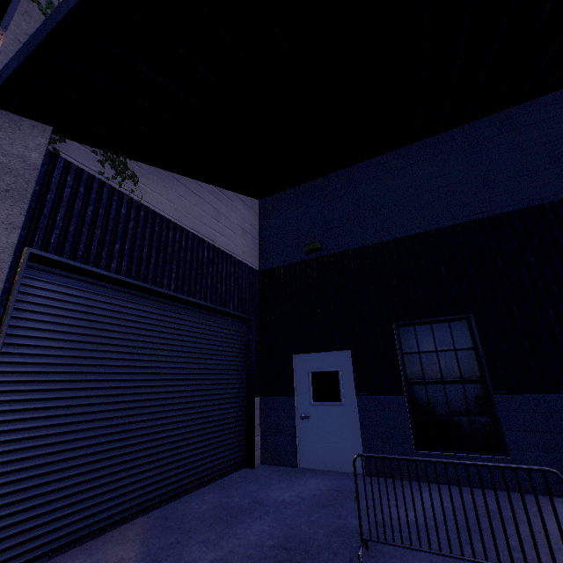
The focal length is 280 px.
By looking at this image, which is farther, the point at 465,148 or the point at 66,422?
the point at 465,148

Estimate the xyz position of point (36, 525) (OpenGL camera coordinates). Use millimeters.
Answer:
(-2803, -2793, -3221)

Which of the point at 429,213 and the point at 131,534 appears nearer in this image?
the point at 131,534

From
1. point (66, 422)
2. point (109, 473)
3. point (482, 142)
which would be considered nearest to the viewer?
point (66, 422)

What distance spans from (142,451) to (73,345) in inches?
80.0

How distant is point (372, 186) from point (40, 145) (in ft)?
22.1

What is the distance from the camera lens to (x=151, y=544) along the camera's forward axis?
3.49 metres

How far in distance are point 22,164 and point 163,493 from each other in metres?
5.22

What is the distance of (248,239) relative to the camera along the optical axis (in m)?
8.25

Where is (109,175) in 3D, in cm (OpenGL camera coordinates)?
(-284, 175, -465)

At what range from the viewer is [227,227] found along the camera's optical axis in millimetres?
7406

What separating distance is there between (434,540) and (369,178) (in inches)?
285

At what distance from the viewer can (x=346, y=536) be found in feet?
11.6

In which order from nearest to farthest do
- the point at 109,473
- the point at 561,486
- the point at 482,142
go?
1. the point at 109,473
2. the point at 561,486
3. the point at 482,142

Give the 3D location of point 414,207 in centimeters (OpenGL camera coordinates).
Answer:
(320, 178, -676)

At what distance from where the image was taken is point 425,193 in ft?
22.1

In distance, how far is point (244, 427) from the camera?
6781 mm

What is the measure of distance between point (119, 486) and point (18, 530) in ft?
3.78

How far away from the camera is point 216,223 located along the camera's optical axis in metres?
7.03

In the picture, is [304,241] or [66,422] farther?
[304,241]

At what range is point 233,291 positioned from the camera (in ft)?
23.4

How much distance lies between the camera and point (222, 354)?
6.57m

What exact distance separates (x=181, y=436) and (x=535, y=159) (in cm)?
894
